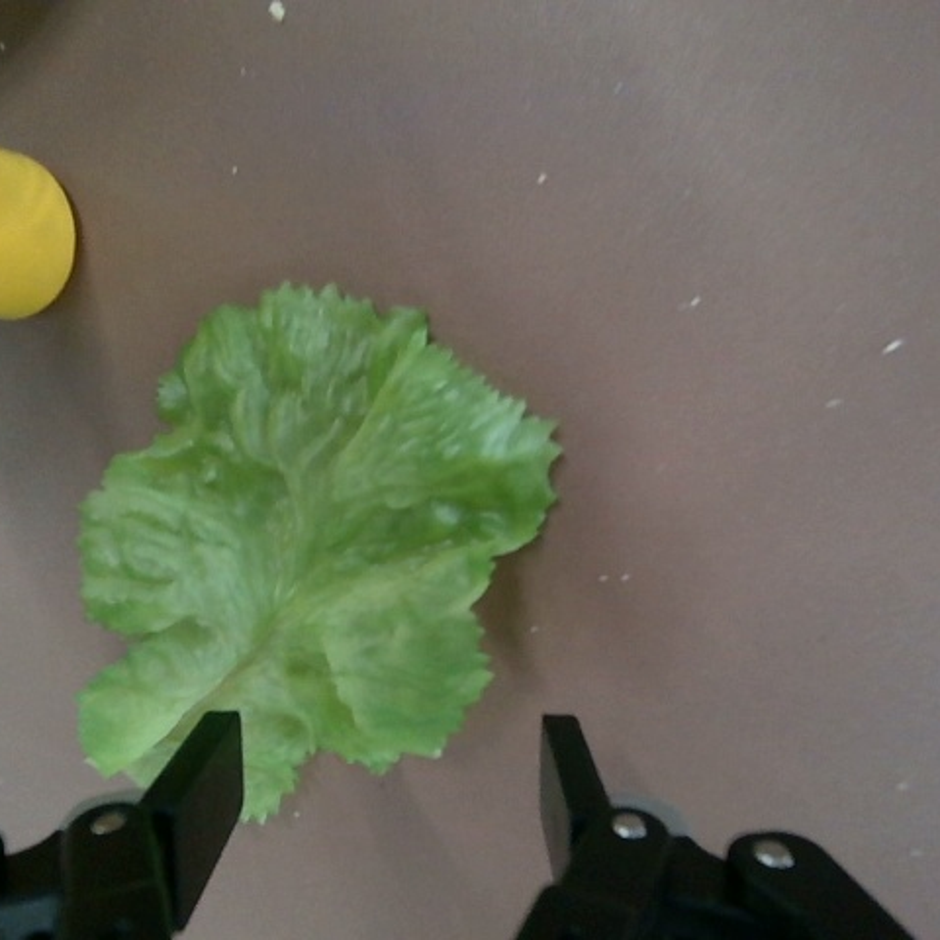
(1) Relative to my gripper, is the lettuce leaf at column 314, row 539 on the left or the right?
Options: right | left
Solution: left
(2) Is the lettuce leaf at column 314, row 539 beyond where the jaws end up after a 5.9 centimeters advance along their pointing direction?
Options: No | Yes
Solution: No
